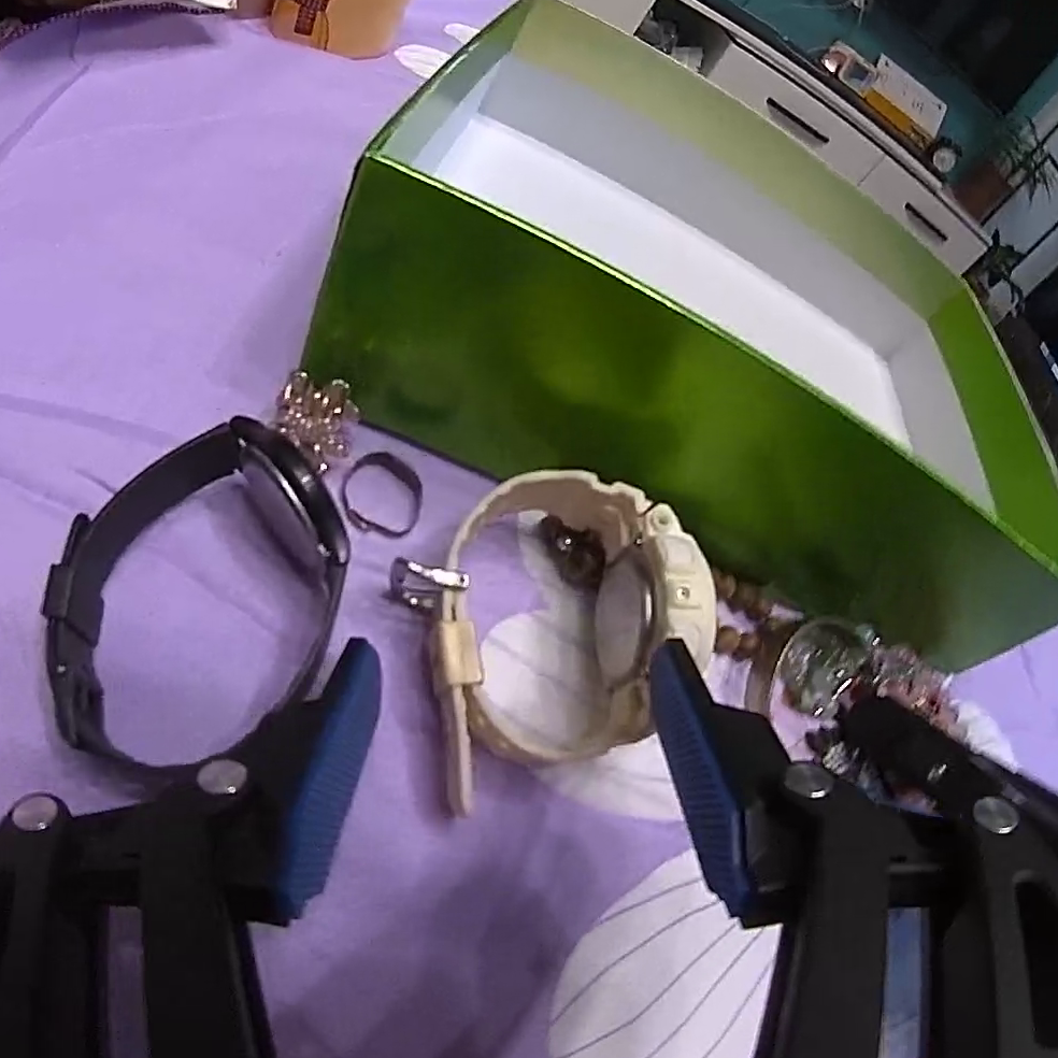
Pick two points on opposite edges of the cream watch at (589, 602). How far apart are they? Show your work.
True size ≈ 6.1 cm
Edge pixels: (432, 670), (702, 554)
Size in the image = √((702 - 432)² + (670 - 554)²) = 294 px
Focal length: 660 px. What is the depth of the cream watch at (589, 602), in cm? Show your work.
Depth = focal length · true size / size in the image = 660 · 6.1 / 294 = 13.7 cm
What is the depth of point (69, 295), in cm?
14.7
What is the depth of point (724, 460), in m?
0.155
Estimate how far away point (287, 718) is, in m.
0.088
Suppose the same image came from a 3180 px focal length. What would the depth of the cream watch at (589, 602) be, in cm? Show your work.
Depth = focal length · true size / size in the image = 3180 · 6.1 / 294 = 66.0 cm
